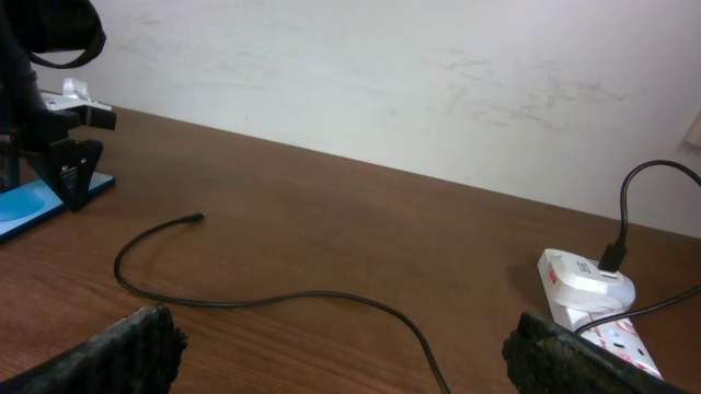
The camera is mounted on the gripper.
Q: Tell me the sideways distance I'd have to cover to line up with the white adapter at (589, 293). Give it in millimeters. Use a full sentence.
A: Compared with the fingertips, the white adapter at (589, 293) sits off to the side by 220 millimeters right.
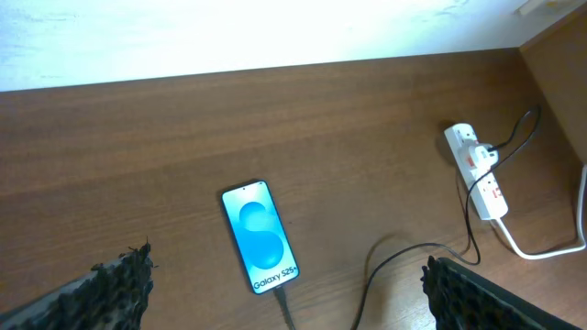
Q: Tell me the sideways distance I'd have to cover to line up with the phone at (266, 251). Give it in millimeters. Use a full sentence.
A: Compared with the fingertips, the phone at (266, 251) sits off to the side by 42 millimeters left.
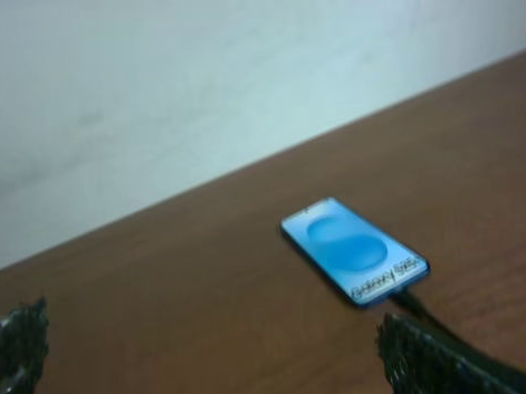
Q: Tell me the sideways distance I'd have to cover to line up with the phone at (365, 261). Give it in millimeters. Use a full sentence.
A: Compared with the fingertips, the phone at (365, 261) sits off to the side by 136 millimeters right.
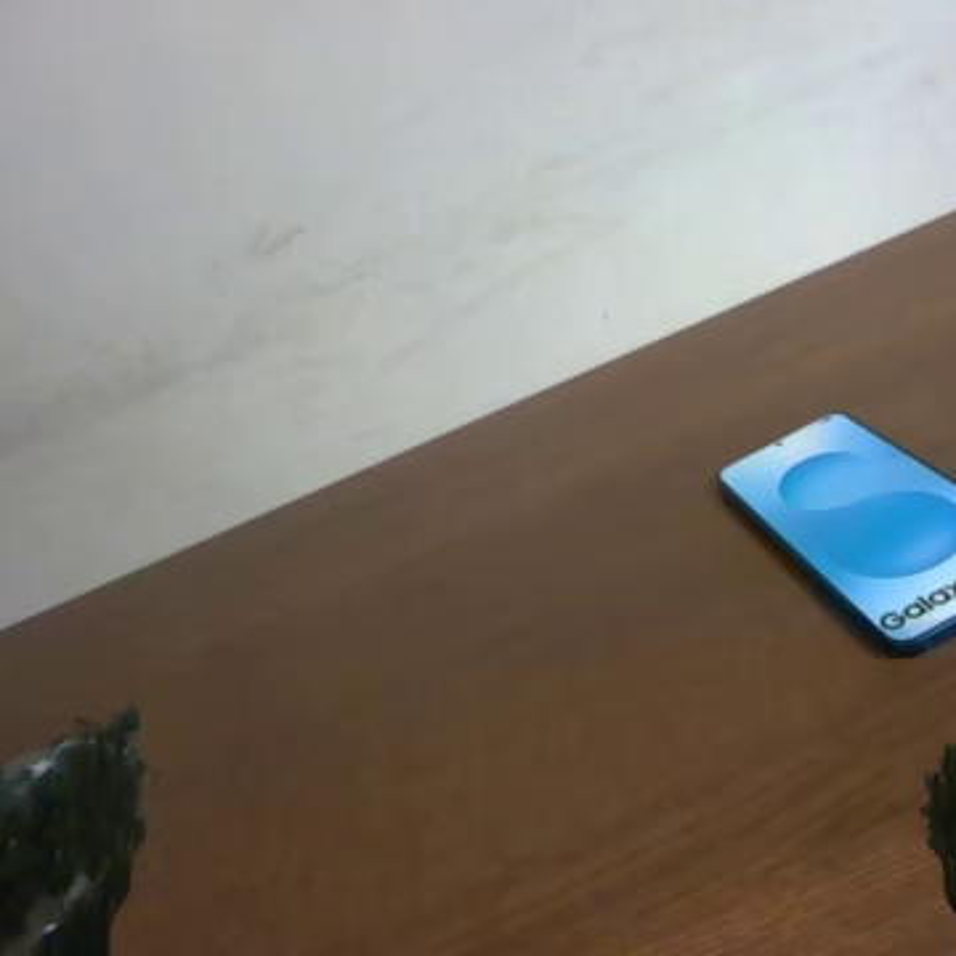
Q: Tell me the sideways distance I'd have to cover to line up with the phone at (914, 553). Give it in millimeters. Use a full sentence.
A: Compared with the fingertips, the phone at (914, 553) sits off to the side by 143 millimeters right.
